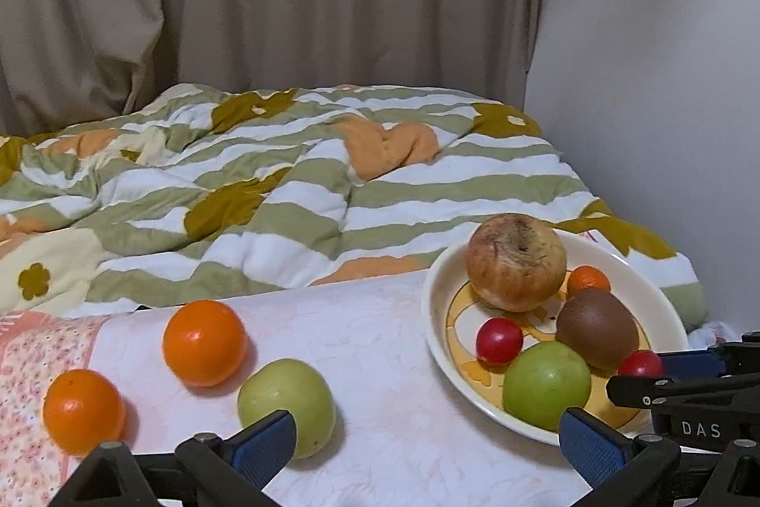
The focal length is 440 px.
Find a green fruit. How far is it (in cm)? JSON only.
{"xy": [546, 381], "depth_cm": 23.6}
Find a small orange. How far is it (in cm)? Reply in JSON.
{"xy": [203, 340], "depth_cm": 24.0}
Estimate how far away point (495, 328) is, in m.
0.28
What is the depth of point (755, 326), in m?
0.63
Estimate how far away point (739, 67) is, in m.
0.53
